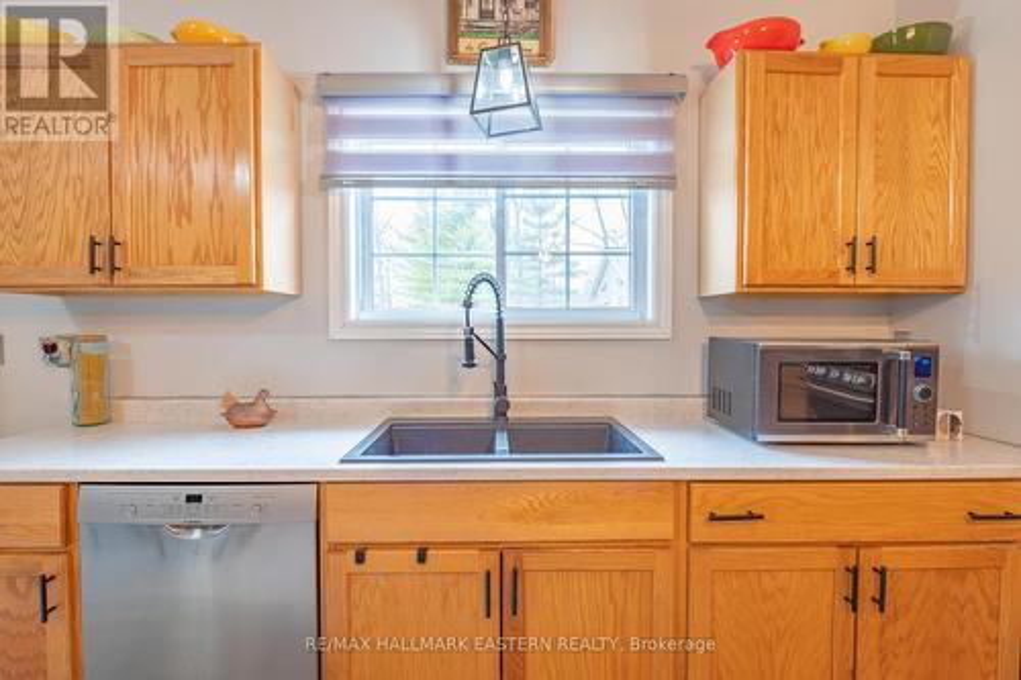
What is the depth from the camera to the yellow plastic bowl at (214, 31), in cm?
163.9
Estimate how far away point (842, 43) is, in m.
1.703
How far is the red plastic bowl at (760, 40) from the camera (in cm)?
171.4
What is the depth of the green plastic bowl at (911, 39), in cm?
170.0
